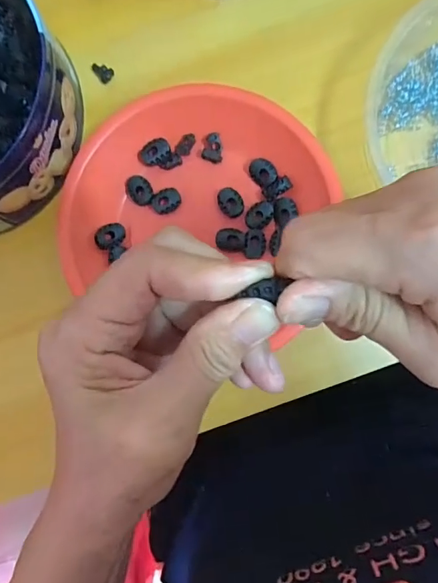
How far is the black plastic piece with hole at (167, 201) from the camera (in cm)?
33.1
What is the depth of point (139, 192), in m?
0.327
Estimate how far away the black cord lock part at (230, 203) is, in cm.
32.8
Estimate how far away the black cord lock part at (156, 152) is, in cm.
32.8
